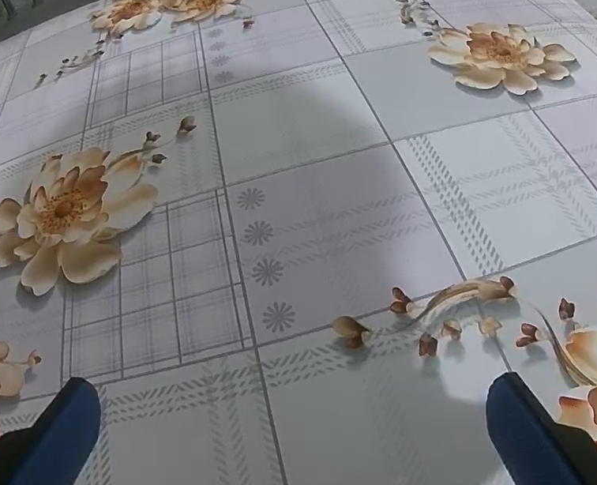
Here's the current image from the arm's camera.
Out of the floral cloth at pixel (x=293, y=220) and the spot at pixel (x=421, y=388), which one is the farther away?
The floral cloth at pixel (x=293, y=220)
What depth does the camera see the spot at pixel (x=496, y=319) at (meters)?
0.194 m
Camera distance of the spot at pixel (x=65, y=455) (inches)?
3.4 in
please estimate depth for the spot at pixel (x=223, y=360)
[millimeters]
202 mm
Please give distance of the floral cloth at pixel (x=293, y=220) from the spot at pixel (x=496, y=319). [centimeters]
10.8 cm
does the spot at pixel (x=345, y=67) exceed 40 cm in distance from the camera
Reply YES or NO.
NO
